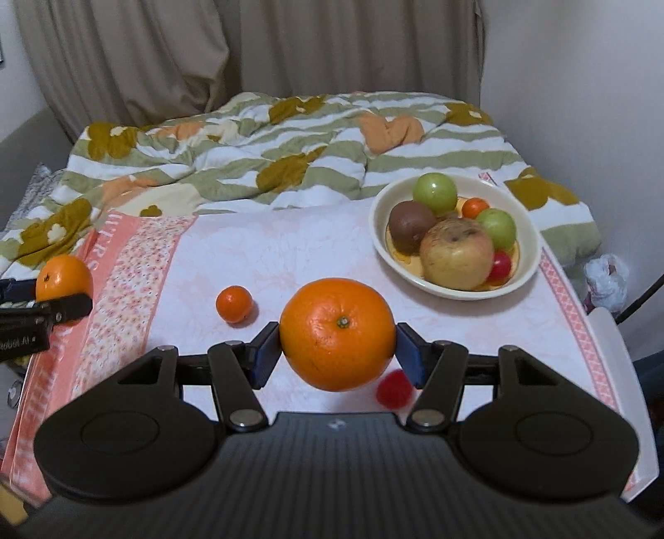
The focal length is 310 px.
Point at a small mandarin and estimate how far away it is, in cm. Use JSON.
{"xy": [234, 304], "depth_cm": 28.2}
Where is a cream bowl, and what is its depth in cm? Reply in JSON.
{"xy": [527, 245], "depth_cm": 30.9}
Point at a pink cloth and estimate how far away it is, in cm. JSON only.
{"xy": [291, 256], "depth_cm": 35.5}
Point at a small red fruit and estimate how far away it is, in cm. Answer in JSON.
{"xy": [394, 387], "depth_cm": 22.8}
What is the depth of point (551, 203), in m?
0.50
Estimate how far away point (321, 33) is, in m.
1.10
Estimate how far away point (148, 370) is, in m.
0.08
